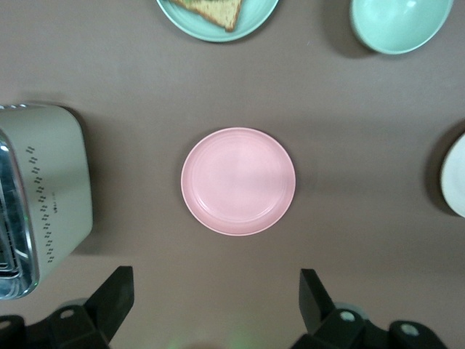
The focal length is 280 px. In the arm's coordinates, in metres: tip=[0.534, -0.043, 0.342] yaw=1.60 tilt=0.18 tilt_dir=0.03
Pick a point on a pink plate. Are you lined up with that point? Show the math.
Pink plate: pixel (237, 178)
Going straight down, the gripper lands at: (228, 159)
Gap right in the image ≈ 0.016 m
Gap up in the image ≈ -0.034 m
Image right, in the arm's axes = (cos(yaw), sin(yaw)) = (cos(1.60), sin(1.60)) = (-0.029, 1.000)
Image up, in the arm's axes = (-sin(yaw), cos(yaw)) = (-1.000, -0.029)
Move = gap right × image right + gap up × image up = 0.016 × (-0.029, 1.000) + (-0.034) × (-1.000, -0.029) = (0.034, 0.017) m
Target = tip + move = (0.534, -0.043) + (0.034, 0.017) = (0.568, -0.026) m
Distance to move = √(0.034² + 0.017²) = 0.038 m
Lined up (within 0.02 m)? 0.038 ≥ 0.02, so no
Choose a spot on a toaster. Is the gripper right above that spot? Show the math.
Toaster: pixel (46, 200)
Going straight down, the gripper lands at: (228, 159)
Gap right in the image ≈ -0.246 m
Gap up in the image ≈ -0.022 m
Image right, in the arm's axes = (cos(yaw), sin(yaw)) = (cos(1.60), sin(1.60)) = (-0.029, 1.000)
Image up, in the arm's axes = (-sin(yaw), cos(yaw)) = (-1.000, -0.029)
Move = gap right × image right + gap up × image up = -0.246 × (-0.029, 1.000) + (-0.022) × (-1.000, -0.029) = (0.029, -0.245) m
Target = tip + move = (0.534, -0.043) + (0.029, -0.245) = (0.563, -0.288) m
Distance to move = √(0.029² + (-0.245)²) = 0.247 m
Lined up (within 0.02 m)? 0.247 ≥ 0.02, so no
